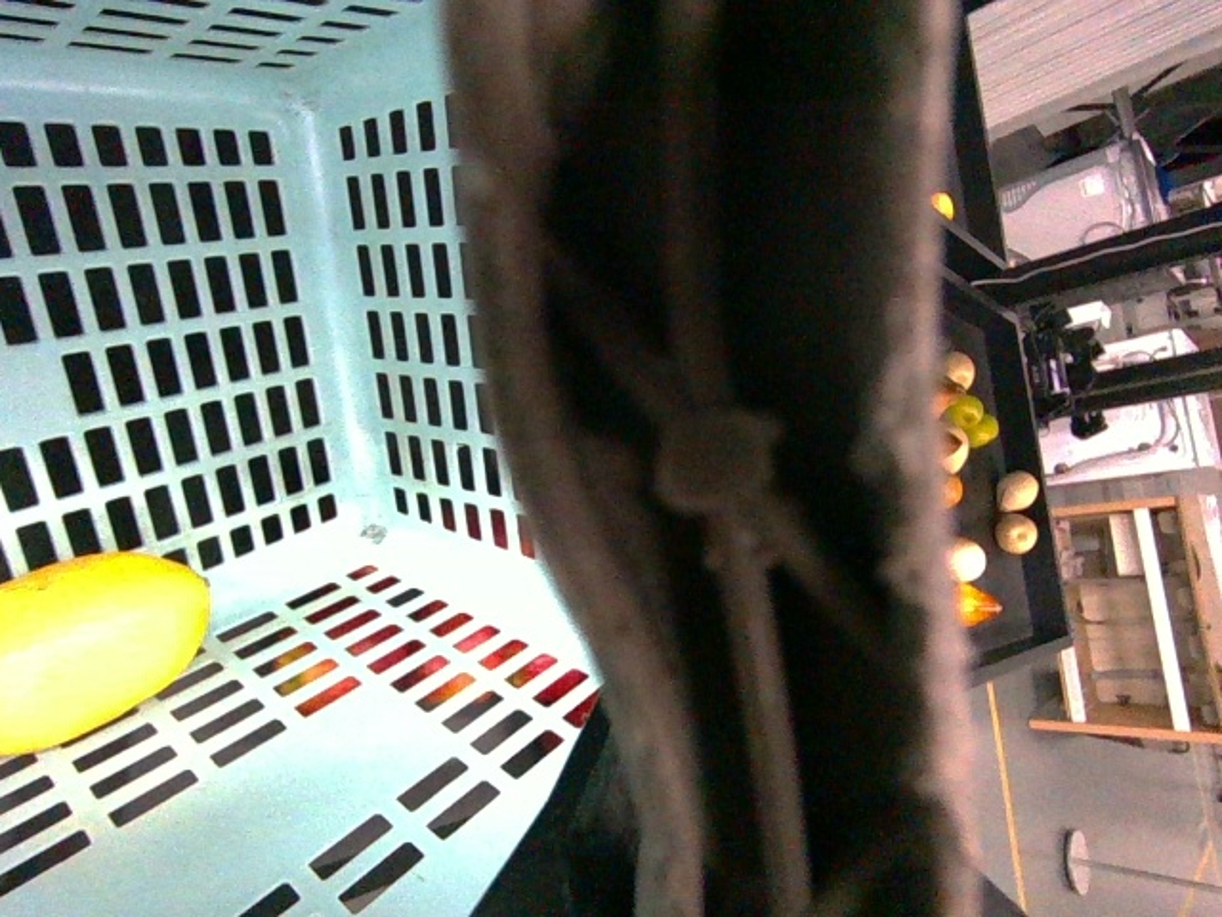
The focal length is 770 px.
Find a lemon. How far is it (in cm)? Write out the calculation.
Position in the image: (86, 648)
Opposite edges: (105, 554), (105, 725)
Apparent span = 725 - 554 = 171 px
Actual span ≈ 5.7 cm
Depth = focal length · actual span / apparent span = 770 · 5.7 / 171 = 25.7 cm
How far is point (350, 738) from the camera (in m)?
0.26
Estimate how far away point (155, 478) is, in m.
0.29
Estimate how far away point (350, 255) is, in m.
0.32
